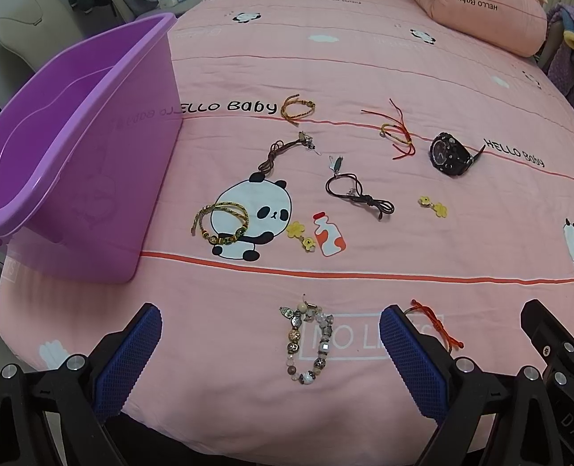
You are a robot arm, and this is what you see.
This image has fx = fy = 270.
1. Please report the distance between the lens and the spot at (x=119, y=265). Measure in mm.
~243 millimeters
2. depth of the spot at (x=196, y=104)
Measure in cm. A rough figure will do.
~42 centimeters
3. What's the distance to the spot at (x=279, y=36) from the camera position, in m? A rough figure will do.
~0.57 meters
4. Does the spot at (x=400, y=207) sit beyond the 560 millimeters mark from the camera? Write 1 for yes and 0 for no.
0
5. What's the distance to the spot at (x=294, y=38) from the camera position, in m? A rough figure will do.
~0.57 meters
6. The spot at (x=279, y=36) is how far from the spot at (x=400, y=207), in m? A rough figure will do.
~0.57 meters
